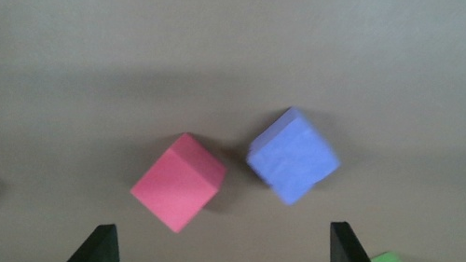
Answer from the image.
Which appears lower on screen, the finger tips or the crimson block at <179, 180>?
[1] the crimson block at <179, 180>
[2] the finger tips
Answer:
[2]
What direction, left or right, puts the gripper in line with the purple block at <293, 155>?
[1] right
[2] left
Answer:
[1]
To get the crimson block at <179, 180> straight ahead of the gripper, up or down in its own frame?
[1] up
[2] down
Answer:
[2]
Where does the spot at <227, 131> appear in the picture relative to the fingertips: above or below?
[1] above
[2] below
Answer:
[1]
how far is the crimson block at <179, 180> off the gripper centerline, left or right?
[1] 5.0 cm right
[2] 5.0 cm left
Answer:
[2]
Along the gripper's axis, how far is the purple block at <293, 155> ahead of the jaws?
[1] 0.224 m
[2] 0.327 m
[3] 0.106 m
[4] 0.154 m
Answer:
[4]
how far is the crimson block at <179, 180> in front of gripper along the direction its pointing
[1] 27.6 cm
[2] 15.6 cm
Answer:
[2]
